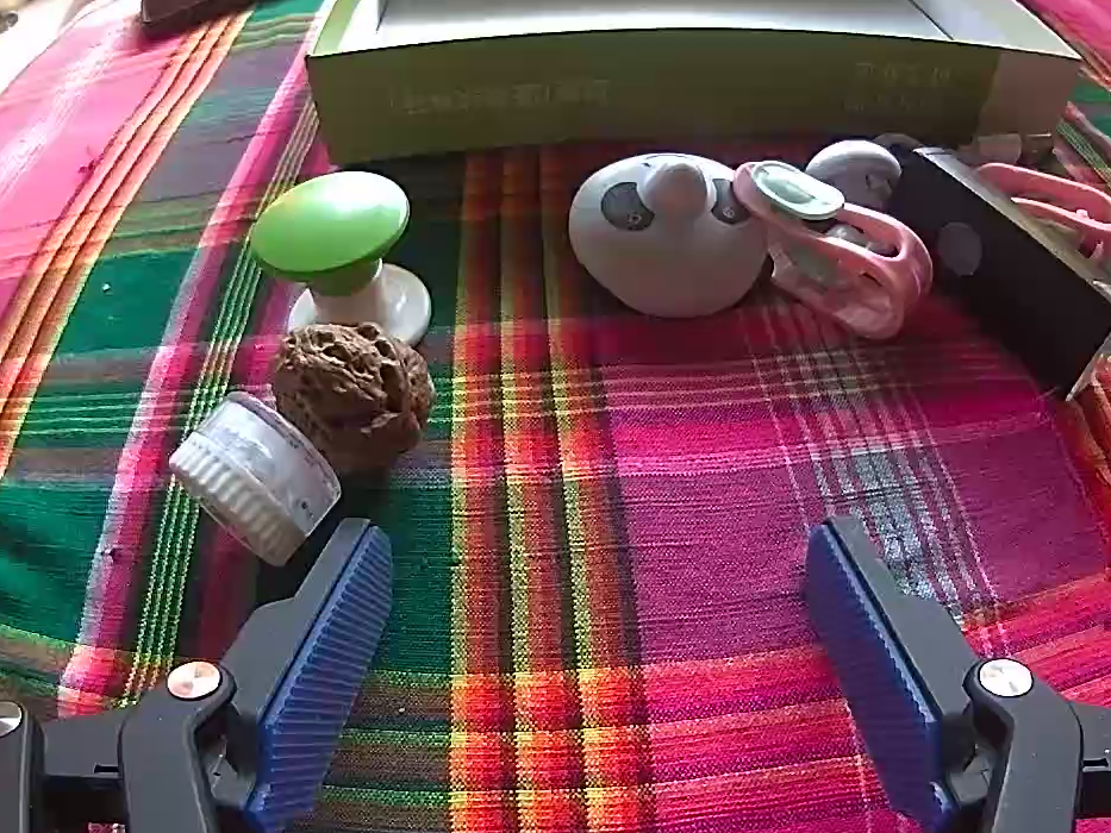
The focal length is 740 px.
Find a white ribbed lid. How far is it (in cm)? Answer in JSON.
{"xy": [257, 477], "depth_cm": 10.9}
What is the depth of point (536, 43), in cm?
17.7
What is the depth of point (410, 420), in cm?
12.3
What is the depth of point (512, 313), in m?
0.16
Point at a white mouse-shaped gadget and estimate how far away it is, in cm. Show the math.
Position in the image: (661, 230)
Opposite edges: (626, 160), (705, 313)
Apparent size = √((705 - 626)² + (313 - 160)²) = 172 px
Actual size ≈ 3.9 cm
Depth = focal length × actual size / apparent size = 740 × 3.9 / 172 = 16.8 cm
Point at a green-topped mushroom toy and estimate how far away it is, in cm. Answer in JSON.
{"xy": [324, 236], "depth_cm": 13.4}
